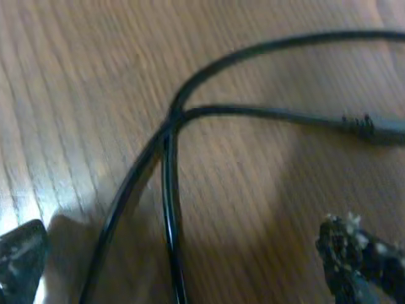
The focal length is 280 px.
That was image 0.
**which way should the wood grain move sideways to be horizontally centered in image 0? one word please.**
Right

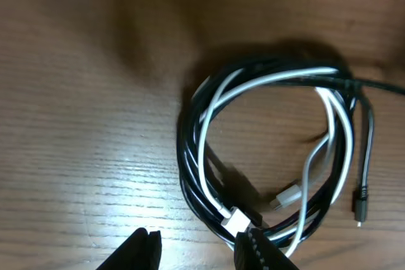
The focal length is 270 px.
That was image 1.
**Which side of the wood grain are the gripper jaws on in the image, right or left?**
Right

